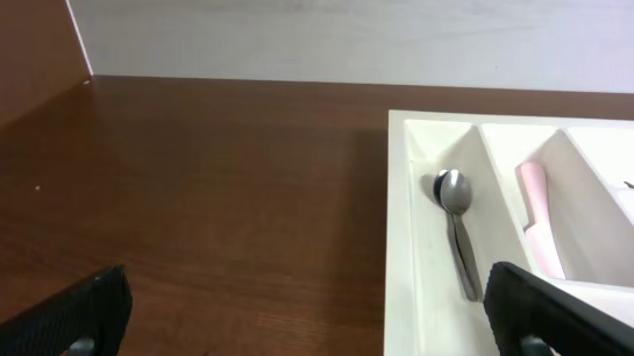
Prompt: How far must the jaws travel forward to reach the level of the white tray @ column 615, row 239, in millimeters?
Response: It's 158 millimeters.

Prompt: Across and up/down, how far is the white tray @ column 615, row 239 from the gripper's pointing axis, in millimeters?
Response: To line the gripper up with the white tray @ column 615, row 239 in its own frame, it should move 235 millimeters right and 115 millimeters down.

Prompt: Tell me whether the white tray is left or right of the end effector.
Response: That's right.

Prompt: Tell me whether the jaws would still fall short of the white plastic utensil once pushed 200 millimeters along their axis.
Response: Yes.

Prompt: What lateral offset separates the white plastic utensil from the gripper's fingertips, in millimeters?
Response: 226 millimeters right to line up with the white plastic utensil.

